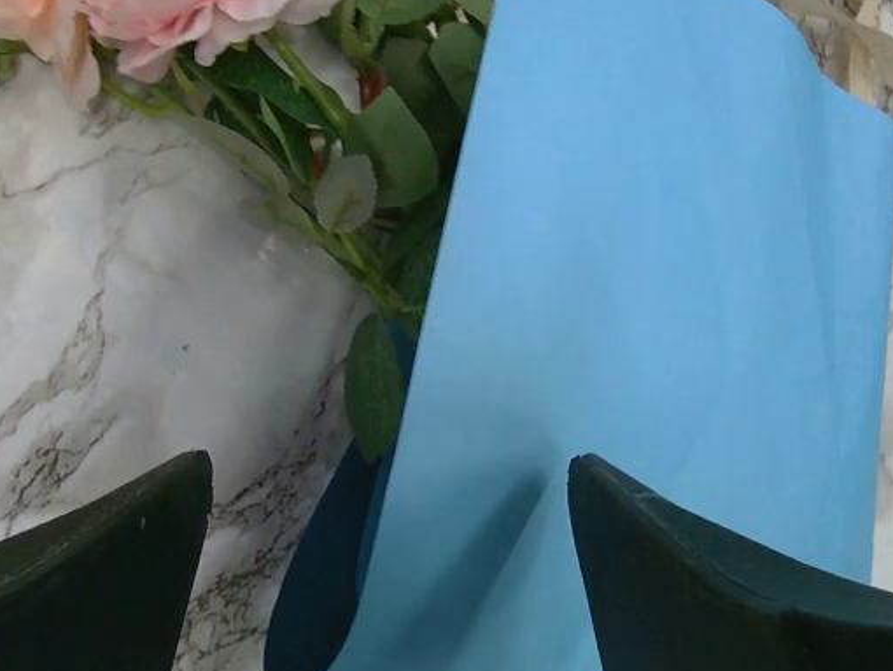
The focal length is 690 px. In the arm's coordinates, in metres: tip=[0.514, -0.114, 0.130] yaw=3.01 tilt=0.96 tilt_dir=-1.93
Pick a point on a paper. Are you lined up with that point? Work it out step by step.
Paper: at (662, 288)
Going straight down, the gripper lands at: (386, 469)
Offset right in the image ≈ 0.076 m
Offset up in the image ≈ 0.044 m
Image right, in the arm's axes = (cos(yaw), sin(yaw)) = (cos(3.01), sin(3.01)) = (-0.991, 0.131)
Image up, in the arm's axes = (-sin(yaw), cos(yaw)) = (-0.131, -0.991)
Move = offset right * image right + offset up * image up = 0.076 * (-0.991, 0.131) + 0.044 * (-0.131, -0.991) = (-0.081, -0.034) m
Target = tip + move = (0.514, -0.114) + (-0.081, -0.034) = (0.433, -0.148) m
Length of the move = sqrt((-0.081)^2 + (-0.034)^2) = 0.088 m
Lined up (within 0.02 m)? 0.088 >= 0.02, so no
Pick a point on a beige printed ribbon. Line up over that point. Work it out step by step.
Beige printed ribbon: at (885, 58)
Going straight down, the gripper lands at: (386, 469)
Offset right in the image ≈ 0.279 m
Offset up in the image ≈ 0.185 m
Image right, in the arm's axes = (cos(yaw), sin(yaw)) = (cos(3.01), sin(3.01)) = (-0.991, 0.131)
Image up, in the arm's axes = (-sin(yaw), cos(yaw)) = (-0.131, -0.991)
Move = offset right * image right + offset up * image up = 0.279 * (-0.991, 0.131) + 0.185 * (-0.131, -0.991) = (-0.301, -0.147) m
Target = tip + move = (0.514, -0.114) + (-0.301, -0.147) = (0.213, -0.261) m
Length of the move = sqrt((-0.301)^2 + (-0.147)^2) = 0.335 m
Lined up before the move (within 0.02 m)? 0.335 >= 0.02, so no
